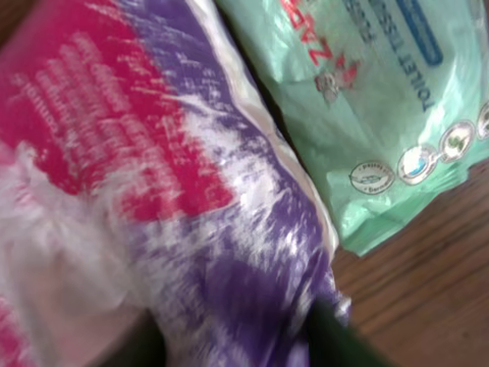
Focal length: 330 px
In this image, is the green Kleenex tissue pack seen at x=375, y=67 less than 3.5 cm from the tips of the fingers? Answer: no
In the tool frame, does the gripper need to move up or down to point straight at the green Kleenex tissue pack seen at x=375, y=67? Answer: up
